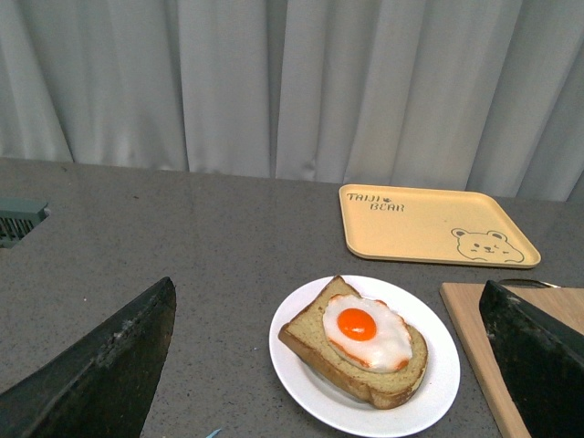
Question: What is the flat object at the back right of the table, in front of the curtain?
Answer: It is a yellow-orange tray with a bear drawn in one corner.

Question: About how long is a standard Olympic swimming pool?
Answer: 50 metres

Question: Depth of the plate at pixel column 301, row 384 from the viewer, in cm? Number only.
Answer: 34.5

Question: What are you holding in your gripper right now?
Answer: Nothing, the gripper is empty.

Question: Which is nearer to us in this shot, the spot at pixel column 17, row 179 or the spot at pixel column 395, row 15?
Answer: spot at pixel column 395, row 15

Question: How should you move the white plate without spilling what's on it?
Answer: Grip it firmly by the rim, keep it level and move it slowly so the food doesn't slide off.

Question: Please tell me the depth of the spot at pixel column 201, row 318 as seen from the camera. Report lengths in cm. Number only.
Answer: 43.8

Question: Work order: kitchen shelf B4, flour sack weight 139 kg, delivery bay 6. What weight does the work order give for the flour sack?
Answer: The work order gives the flour sack's weight as 139 kg.

